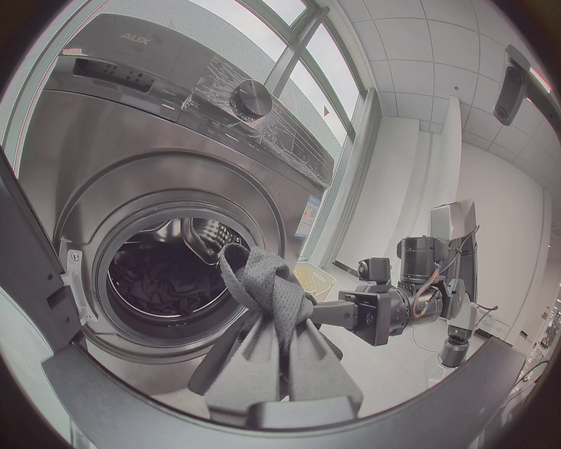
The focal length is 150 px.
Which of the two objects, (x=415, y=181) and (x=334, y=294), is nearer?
(x=334, y=294)

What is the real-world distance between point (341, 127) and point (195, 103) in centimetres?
220.5

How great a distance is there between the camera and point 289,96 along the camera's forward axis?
3.385 ft

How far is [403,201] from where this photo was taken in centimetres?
186.5

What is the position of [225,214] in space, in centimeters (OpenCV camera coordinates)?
(-8.8, -1.5, 23.5)

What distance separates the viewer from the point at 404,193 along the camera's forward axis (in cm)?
185.6

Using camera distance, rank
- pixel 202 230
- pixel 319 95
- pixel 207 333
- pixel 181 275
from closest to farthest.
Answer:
pixel 207 333
pixel 181 275
pixel 202 230
pixel 319 95

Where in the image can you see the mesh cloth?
(266, 286)

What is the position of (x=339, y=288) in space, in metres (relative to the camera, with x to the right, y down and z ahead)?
(0.686, 0.744, 1.608)

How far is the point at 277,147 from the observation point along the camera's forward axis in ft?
0.783

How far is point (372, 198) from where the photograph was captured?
7.107 feet

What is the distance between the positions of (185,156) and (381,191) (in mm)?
2603

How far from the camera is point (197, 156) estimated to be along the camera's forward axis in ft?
0.571

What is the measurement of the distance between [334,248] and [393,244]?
90.2 centimetres

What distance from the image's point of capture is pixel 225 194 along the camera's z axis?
228 mm

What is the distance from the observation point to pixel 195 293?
13.76 inches

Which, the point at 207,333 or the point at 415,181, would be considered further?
the point at 415,181

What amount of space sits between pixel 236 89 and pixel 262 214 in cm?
21.5
